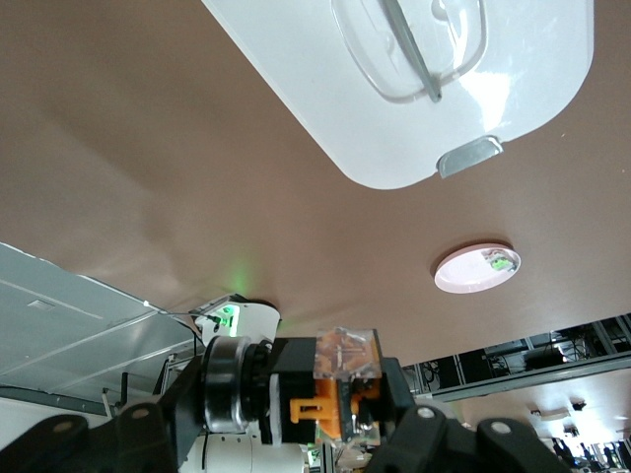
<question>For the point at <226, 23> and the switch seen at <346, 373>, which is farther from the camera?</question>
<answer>The point at <226, 23>, I'd say.</answer>
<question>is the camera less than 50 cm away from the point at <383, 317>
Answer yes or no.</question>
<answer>no</answer>
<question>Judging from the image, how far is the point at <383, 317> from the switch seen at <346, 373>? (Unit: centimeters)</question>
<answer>Somewhere around 93.8 cm.</answer>
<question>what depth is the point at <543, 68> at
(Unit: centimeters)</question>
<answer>Depth: 31.3 cm.</answer>
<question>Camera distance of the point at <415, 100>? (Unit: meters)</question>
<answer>I'd estimate 0.330 m.</answer>
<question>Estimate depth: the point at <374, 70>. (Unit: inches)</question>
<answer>The point at <374, 70> sits about 12.1 in away.</answer>
